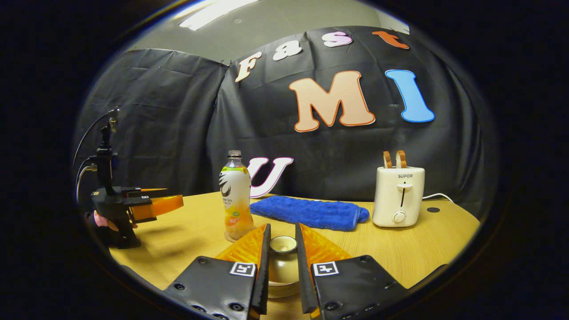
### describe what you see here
a fisheye view of a wooden table with a drink bottle, a blue cloth, a white toaster and a small metallic container between two gripper fingers, with another gripper on the left and big colourful letters on a black curtain behind.

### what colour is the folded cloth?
blue

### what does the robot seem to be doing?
it seems to be grasping or placing a small metallic container on the table.

### The tabletop at pixel (178, 240) closer than the lid at pixel (283, 244)? Yes or no?
no

